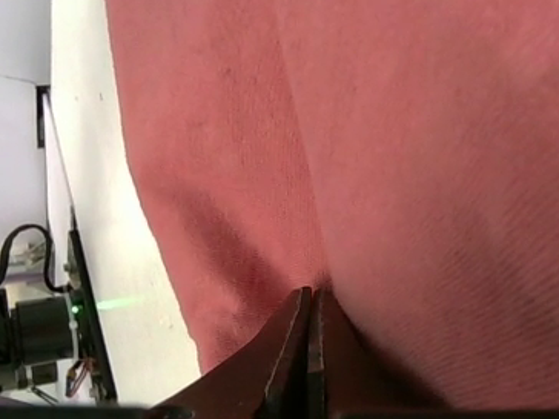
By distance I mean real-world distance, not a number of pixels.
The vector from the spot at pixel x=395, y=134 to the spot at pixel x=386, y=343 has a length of 4.2 centimeters.
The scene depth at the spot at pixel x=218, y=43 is 17.7 centimeters.
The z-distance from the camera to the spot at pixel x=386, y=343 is 12.0 centimeters.
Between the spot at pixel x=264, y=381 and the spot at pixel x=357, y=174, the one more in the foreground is the spot at pixel x=264, y=381.
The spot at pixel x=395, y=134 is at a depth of 10.9 centimeters.
